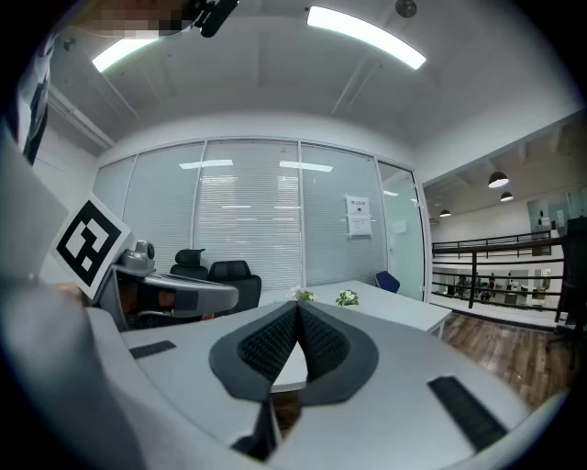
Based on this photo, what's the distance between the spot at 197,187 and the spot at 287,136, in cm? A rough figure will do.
~120 cm
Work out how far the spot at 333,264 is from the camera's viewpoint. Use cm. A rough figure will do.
~142 cm
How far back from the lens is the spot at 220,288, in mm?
~120 mm
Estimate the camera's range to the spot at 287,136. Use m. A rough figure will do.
~1.49 m
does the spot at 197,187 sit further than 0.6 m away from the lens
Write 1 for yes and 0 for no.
1
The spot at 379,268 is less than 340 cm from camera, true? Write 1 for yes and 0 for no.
1
